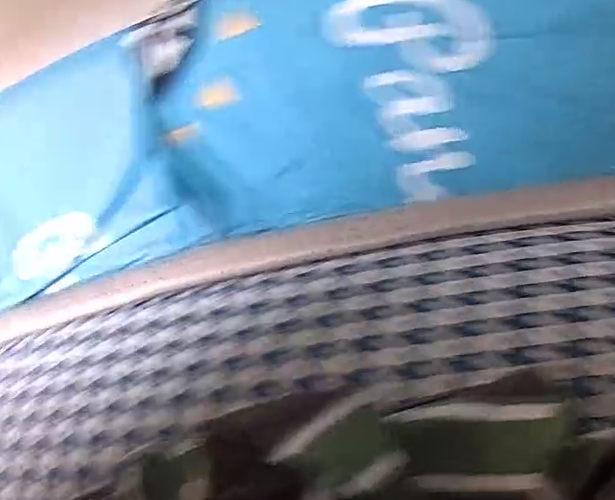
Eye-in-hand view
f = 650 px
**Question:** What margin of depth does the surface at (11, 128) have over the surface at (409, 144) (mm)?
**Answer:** 87 mm

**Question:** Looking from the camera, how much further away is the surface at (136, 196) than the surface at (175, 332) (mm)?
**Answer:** 68 mm

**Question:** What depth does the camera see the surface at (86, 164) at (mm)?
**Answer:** 468 mm

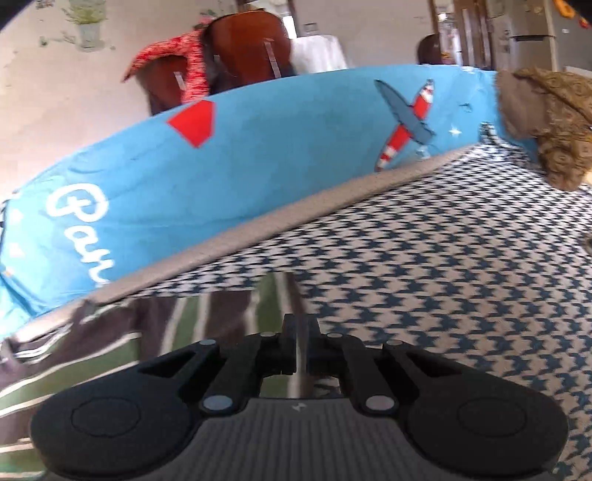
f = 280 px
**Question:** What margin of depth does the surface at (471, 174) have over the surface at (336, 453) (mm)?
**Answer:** 308 mm

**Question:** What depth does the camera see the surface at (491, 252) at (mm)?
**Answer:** 224 mm

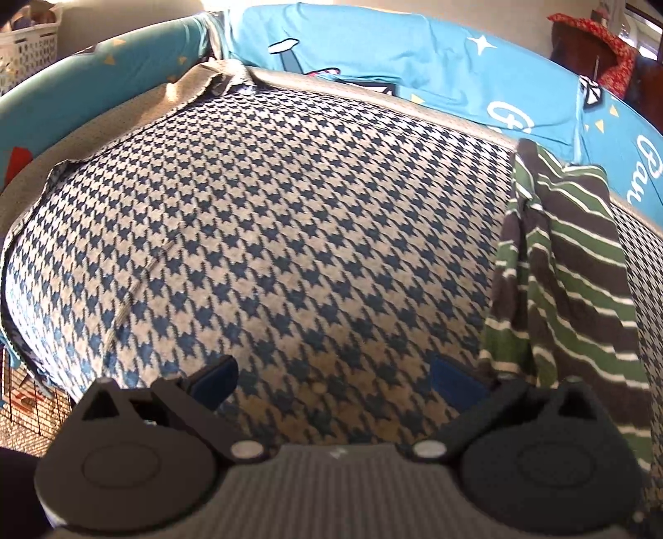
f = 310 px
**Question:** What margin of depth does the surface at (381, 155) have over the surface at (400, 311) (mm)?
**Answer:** 126 mm

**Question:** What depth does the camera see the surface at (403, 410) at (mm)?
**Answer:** 166 mm

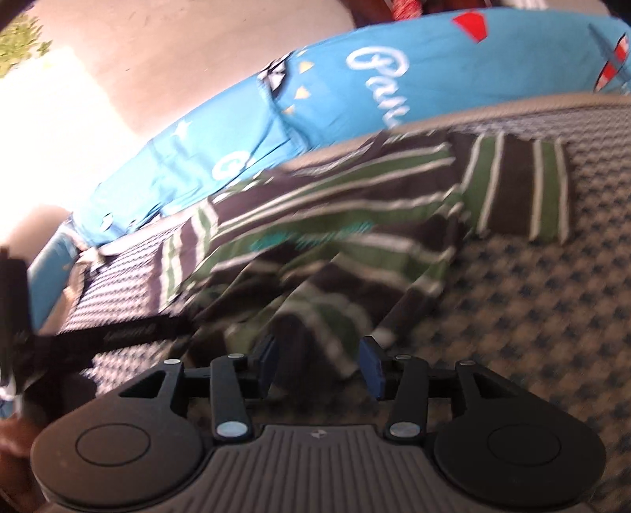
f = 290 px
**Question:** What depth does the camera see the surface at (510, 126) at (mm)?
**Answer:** 289 mm

